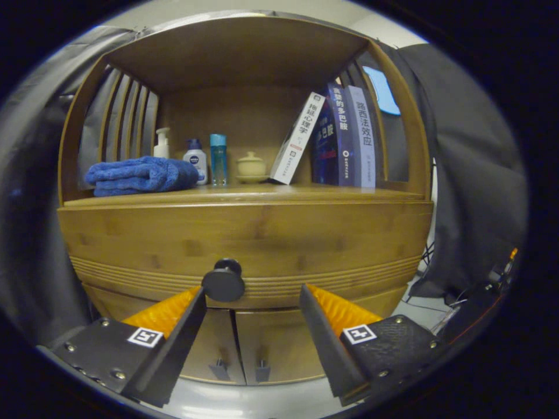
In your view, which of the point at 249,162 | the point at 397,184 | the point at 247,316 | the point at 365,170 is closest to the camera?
the point at 247,316

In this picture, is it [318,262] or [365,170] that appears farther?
[365,170]

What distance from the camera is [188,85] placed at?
0.419 m

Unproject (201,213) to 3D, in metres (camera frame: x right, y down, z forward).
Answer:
(-0.074, 0.004, 0.169)

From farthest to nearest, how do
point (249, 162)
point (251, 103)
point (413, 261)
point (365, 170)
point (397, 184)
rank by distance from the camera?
point (251, 103)
point (249, 162)
point (365, 170)
point (397, 184)
point (413, 261)

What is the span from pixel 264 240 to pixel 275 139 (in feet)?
1.438

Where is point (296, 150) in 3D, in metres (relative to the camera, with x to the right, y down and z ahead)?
(0.036, -0.136, 0.367)

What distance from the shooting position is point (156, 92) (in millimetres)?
397

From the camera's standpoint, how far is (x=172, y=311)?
9.0cm

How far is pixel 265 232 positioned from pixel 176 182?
0.552 feet

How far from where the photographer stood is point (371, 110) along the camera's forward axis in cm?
30.4

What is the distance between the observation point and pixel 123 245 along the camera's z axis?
16.1cm

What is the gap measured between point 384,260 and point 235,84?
643 mm

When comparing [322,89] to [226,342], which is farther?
[322,89]

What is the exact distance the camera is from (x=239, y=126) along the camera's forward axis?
0.505 metres

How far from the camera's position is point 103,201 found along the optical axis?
160 mm

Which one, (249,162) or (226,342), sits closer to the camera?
(226,342)

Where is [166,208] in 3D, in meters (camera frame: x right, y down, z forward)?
(-0.109, -0.003, 0.163)

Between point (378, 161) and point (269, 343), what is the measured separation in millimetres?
396

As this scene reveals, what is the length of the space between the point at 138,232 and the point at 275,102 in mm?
553

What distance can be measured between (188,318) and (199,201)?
0.401ft

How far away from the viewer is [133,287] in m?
0.170

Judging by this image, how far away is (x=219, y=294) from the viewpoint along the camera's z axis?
0.498 feet
